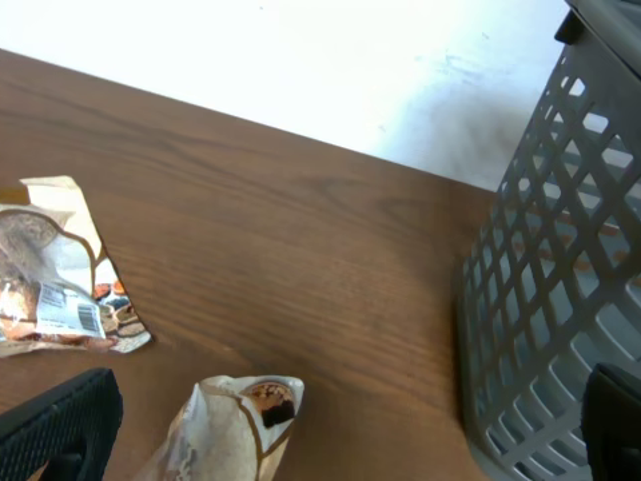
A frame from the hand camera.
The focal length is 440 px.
How far is point (421,361) from me, looking through this camera? In millimetres, please.
385 millimetres

Find how much deeper the wooden table at (294,229) is than the crumpled packet at (28,283) in this image. In millimetres, please.
176 millimetres

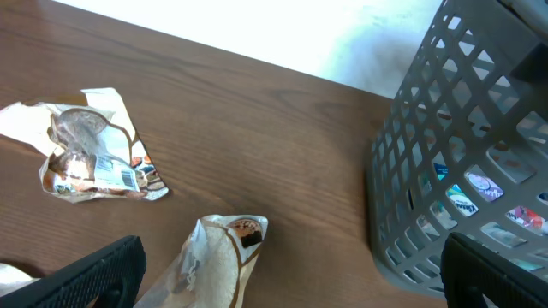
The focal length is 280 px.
How far is the crumpled packet at (86,158) from me, looking through this camera? In millimetres, please.
285 millimetres

Find how much deeper point (438,285) is than point (514,213) in this image. In millimetres, please.
87 millimetres

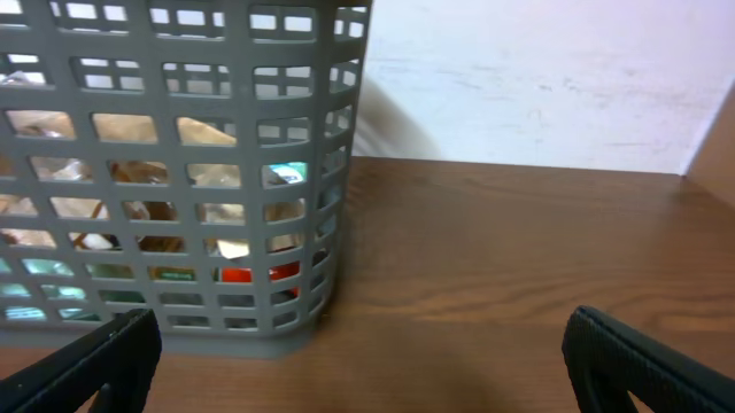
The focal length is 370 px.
How far is the white wall at (551,80) from me, looking through this camera? In millimetres, please.
564 millimetres

Find how much deeper point (419,234) is than the container at (190,195) in this image. In millimetres, please.
254 millimetres

